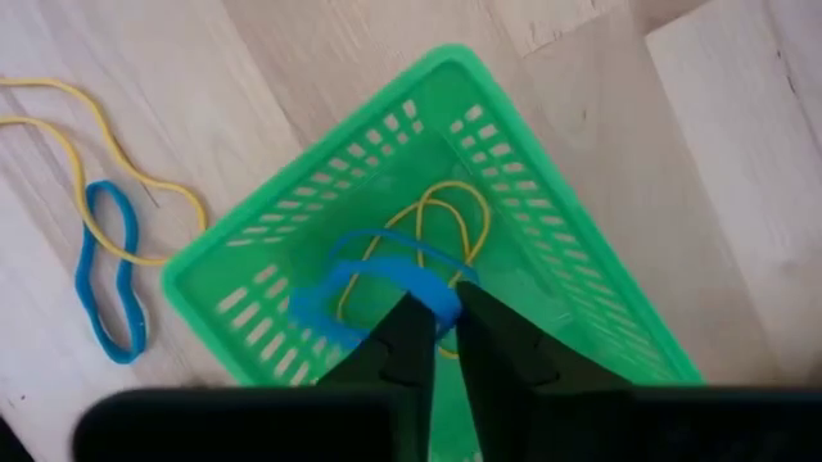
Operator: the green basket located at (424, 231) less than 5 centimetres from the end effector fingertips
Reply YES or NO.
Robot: NO
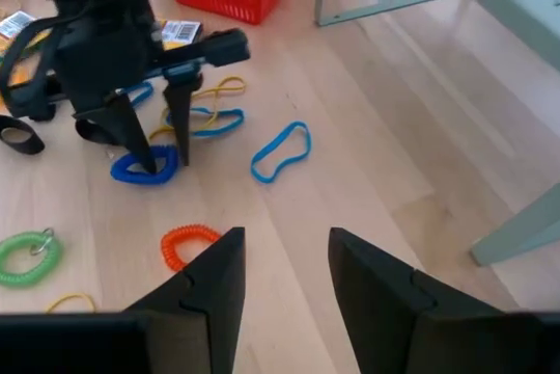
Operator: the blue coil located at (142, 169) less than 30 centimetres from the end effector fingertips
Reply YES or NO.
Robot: YES
